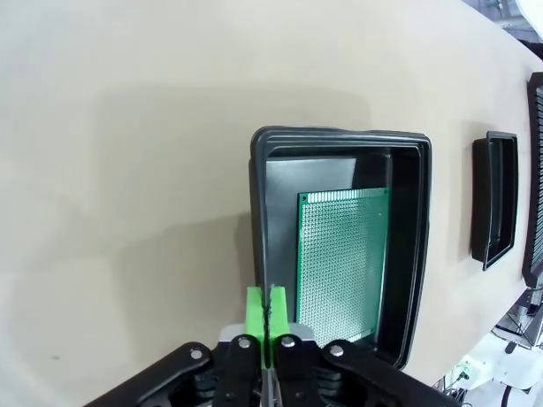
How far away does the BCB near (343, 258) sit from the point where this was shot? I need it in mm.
The BCB near (343, 258) is at a depth of 194 mm.
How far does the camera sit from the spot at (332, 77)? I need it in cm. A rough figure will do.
In camera coordinates, the spot at (332, 77) has a depth of 25 cm.
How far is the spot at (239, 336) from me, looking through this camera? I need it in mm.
From the viewpoint of this photo, the spot at (239, 336) is 110 mm away.
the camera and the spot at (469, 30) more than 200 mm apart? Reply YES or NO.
YES
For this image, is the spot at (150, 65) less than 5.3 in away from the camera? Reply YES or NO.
NO
